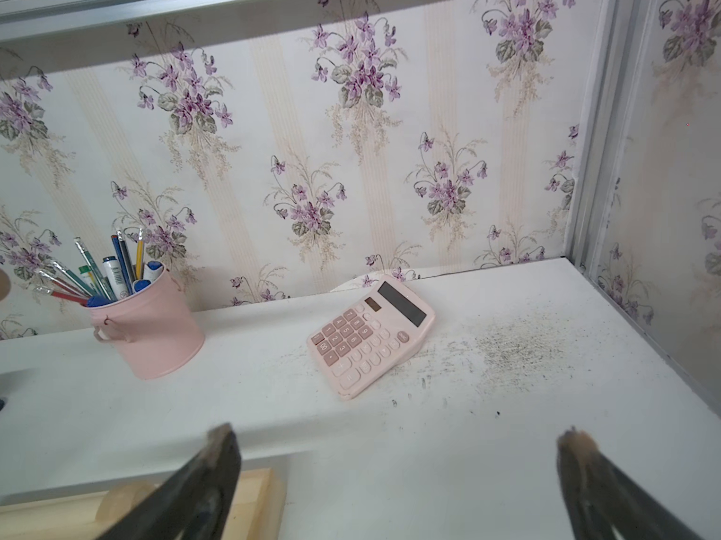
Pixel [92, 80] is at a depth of 43.5 cm.
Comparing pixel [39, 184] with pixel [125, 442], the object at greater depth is pixel [39, 184].
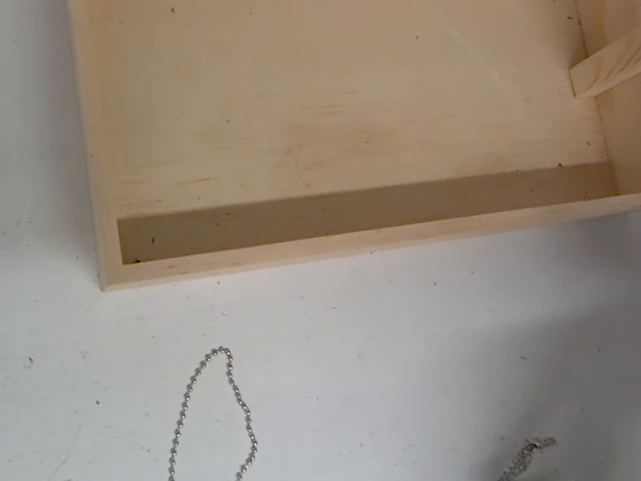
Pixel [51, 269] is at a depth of 25.0 cm.
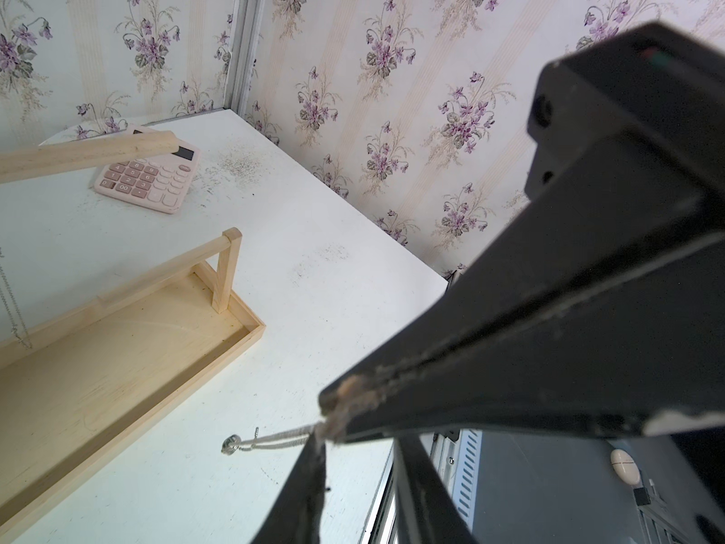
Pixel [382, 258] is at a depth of 70.9 cm.
